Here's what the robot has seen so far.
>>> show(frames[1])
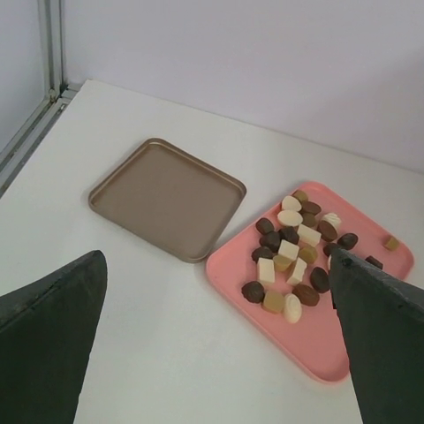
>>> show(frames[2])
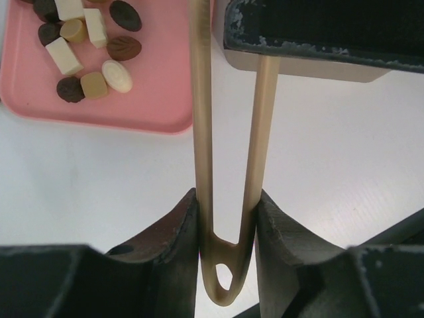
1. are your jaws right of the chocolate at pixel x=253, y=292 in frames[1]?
nope
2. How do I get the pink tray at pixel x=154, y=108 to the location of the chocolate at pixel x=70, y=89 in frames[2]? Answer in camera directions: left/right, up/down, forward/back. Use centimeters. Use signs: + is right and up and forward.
-8.6, 1.8, -1.6
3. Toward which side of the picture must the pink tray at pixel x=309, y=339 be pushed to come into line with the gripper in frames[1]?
left
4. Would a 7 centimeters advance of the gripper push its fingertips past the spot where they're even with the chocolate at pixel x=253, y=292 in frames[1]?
nope
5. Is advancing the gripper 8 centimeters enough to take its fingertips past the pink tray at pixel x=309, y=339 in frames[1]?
nope
